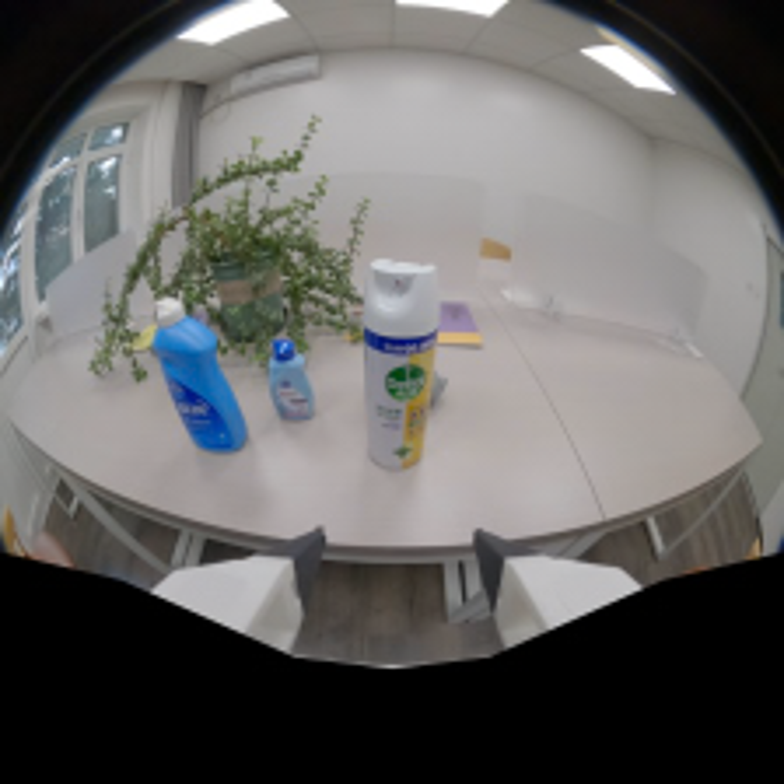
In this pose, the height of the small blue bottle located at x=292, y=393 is 10.9 cm.
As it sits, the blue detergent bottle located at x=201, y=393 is 18.8 cm tall.
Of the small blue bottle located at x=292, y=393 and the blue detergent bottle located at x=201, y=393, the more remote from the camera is the small blue bottle.
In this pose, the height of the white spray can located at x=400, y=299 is 21.3 cm.
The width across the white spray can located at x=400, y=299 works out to 5.6 cm.
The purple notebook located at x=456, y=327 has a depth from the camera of 60.1 cm.
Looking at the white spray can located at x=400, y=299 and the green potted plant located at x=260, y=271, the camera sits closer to the white spray can.
